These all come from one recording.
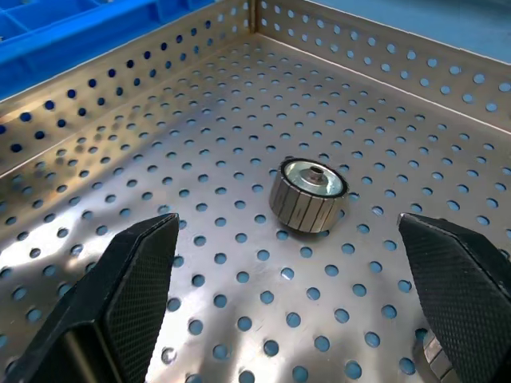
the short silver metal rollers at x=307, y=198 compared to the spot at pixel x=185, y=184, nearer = the short silver metal rollers at x=307, y=198
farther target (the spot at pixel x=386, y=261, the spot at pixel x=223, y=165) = the spot at pixel x=223, y=165
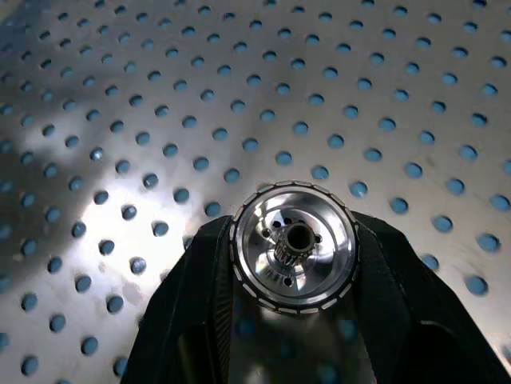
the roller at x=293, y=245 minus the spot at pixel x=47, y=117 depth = -2 in
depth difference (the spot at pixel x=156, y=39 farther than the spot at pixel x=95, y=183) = 1 in
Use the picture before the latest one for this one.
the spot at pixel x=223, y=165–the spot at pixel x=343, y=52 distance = 6 in
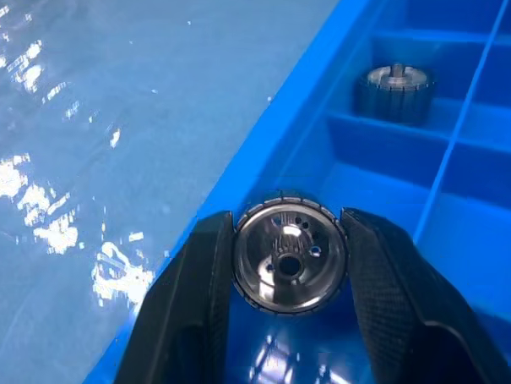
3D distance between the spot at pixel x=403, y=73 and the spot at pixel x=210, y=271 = 6 in
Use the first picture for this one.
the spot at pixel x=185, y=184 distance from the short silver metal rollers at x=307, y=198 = 3 in
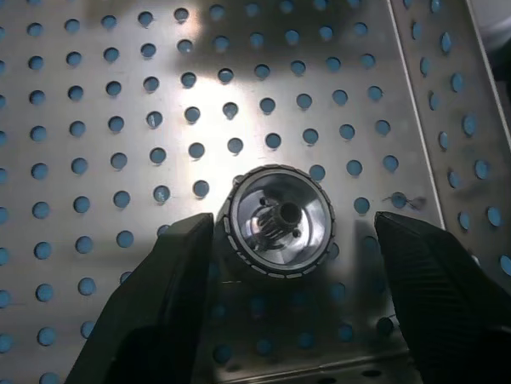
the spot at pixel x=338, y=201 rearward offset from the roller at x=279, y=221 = 1 in
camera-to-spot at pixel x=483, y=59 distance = 4 in
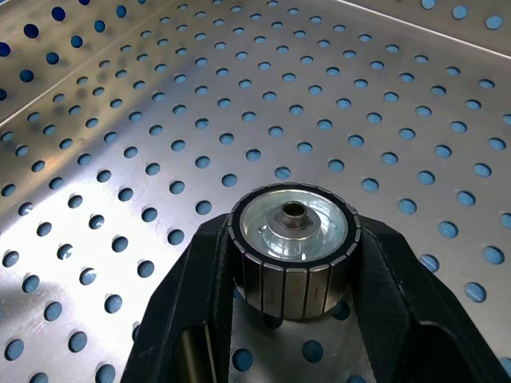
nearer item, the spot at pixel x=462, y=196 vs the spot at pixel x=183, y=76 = the spot at pixel x=462, y=196
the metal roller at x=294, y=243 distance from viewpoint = 3 in
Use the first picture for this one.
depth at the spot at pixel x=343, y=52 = 10 in
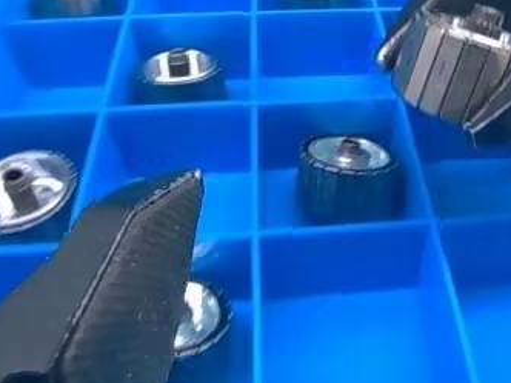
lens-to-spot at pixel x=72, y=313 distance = 3 in
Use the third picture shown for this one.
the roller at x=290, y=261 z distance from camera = 4 in
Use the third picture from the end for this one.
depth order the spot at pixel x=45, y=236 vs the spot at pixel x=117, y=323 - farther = the spot at pixel x=45, y=236
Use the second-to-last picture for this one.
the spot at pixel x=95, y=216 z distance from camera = 5 in
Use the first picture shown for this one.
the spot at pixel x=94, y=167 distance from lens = 8 in
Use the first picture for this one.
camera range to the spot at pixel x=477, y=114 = 9 in
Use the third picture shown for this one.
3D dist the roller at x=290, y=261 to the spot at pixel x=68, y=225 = 6 in
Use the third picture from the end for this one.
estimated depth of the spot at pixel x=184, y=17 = 5 in
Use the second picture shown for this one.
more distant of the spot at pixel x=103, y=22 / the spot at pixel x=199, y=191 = the spot at pixel x=103, y=22
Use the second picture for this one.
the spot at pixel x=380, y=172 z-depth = 5 in
